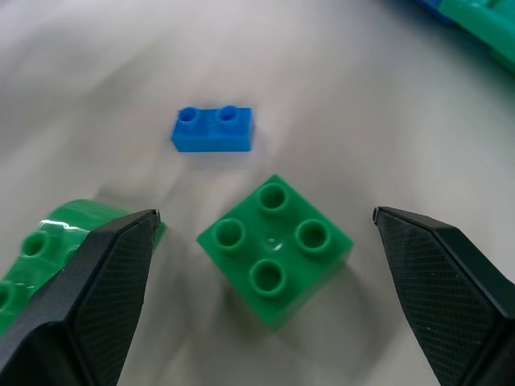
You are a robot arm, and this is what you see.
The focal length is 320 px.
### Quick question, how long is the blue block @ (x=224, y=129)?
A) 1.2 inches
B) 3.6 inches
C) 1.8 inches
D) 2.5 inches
A

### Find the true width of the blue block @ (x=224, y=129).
0.6 inches

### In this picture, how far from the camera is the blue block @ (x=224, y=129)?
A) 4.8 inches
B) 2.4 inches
A

